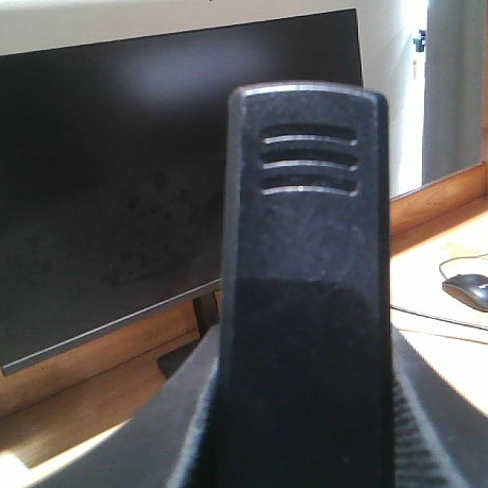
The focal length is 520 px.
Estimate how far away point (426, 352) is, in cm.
75.7
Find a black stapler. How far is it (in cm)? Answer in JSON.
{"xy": [304, 272], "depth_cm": 8.9}
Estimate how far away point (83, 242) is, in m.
0.579
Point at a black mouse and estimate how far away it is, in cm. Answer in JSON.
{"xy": [471, 287], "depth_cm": 85.5}
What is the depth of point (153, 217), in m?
0.617
